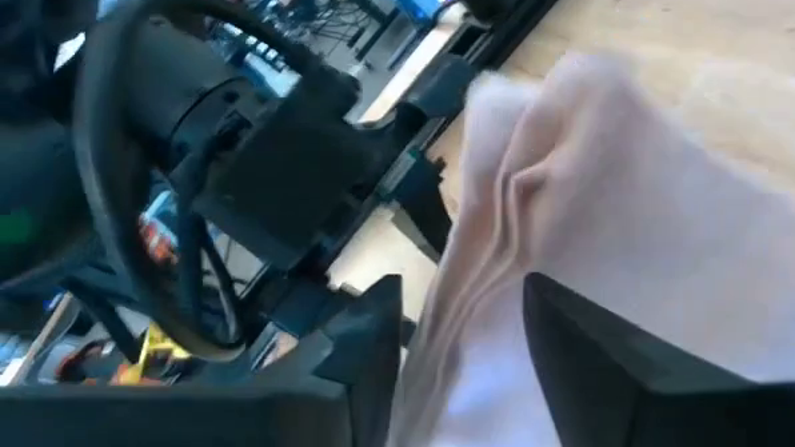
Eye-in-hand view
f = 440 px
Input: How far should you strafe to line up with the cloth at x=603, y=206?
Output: For the cloth at x=603, y=206: 6.1 centimeters to the right.
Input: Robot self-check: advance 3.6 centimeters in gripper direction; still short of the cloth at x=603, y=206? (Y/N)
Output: Y.
